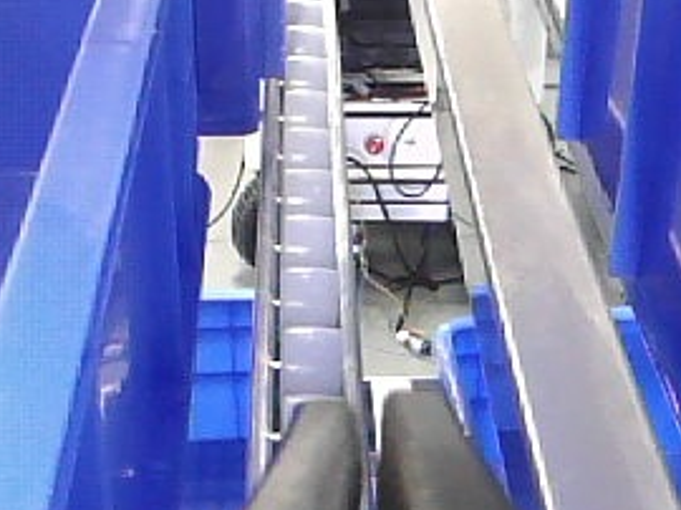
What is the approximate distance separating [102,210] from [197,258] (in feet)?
0.772

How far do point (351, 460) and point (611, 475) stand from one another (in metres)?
0.206

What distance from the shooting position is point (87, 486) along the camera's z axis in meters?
0.204

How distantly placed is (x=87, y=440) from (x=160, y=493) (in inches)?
5.64

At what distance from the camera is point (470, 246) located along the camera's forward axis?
425 millimetres

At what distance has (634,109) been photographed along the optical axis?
16.29 inches

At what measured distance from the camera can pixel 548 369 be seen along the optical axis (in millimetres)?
330

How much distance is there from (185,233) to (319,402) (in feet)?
1.006

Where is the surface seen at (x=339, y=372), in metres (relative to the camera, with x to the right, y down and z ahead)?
(0.000, 0.041, 0.442)

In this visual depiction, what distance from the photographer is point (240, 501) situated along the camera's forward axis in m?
0.413

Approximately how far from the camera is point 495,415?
1.140 feet

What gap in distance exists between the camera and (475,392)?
1.340 ft

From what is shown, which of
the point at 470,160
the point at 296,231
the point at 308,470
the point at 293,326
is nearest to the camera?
the point at 308,470

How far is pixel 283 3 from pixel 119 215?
1.148 ft

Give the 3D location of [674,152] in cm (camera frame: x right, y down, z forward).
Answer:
(10.7, -3.3, 39.4)

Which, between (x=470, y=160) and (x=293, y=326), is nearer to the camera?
(x=470, y=160)

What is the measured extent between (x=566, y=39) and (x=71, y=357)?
1.196 feet

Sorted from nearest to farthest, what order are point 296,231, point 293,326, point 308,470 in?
point 308,470, point 293,326, point 296,231

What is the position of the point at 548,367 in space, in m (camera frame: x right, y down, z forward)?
(0.055, 0.030, 0.331)

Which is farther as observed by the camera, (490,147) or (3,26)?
(3,26)

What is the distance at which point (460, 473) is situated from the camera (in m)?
0.101

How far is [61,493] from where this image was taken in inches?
6.80
